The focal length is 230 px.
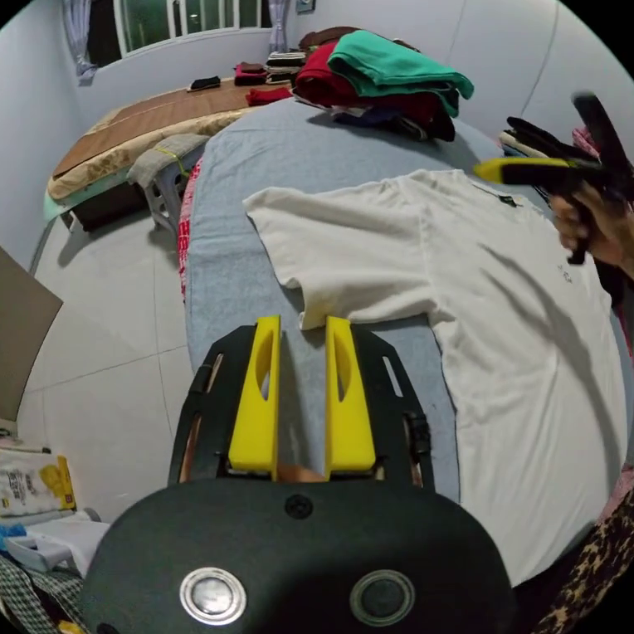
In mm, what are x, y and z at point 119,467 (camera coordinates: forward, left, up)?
(711, 934, -721)

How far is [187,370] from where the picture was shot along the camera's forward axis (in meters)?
0.968

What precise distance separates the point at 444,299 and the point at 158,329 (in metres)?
1.239

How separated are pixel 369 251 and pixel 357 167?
195 mm

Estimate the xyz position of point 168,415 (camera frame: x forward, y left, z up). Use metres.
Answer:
(0.868, 0.672, -0.446)

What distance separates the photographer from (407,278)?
244mm

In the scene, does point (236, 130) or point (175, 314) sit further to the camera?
point (175, 314)

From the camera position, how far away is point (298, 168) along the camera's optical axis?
12.66 inches

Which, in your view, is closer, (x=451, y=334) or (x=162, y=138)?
(x=451, y=334)

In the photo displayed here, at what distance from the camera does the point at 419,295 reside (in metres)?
0.231

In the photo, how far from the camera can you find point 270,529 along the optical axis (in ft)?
0.128

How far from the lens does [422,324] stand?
224 mm

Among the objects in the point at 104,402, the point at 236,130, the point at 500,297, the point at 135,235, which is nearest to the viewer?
the point at 500,297

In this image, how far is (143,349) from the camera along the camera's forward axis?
3.198 feet

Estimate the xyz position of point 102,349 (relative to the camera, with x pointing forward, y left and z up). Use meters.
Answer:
(0.933, 1.171, -0.172)

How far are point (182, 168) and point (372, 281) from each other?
1228 millimetres

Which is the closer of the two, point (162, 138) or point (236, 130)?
point (236, 130)

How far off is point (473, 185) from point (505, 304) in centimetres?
30.2

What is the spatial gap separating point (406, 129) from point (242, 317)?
22.82 inches

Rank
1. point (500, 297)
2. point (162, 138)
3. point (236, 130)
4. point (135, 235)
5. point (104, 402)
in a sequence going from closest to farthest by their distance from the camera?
point (500, 297) < point (236, 130) < point (104, 402) < point (162, 138) < point (135, 235)

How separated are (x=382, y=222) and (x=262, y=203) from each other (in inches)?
6.03

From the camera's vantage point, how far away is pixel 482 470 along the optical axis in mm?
164

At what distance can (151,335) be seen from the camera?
3.313ft
